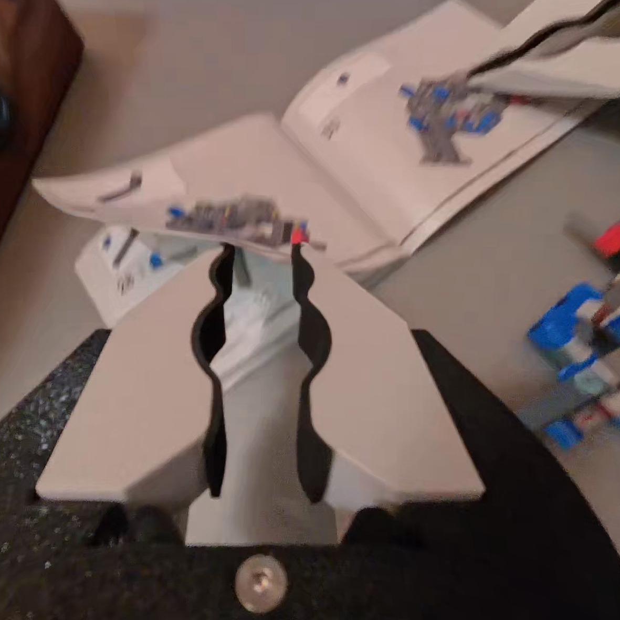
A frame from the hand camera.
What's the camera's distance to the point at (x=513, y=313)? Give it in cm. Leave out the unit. 19.4
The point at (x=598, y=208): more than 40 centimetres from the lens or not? no
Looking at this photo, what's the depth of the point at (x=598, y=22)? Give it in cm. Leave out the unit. 23.8
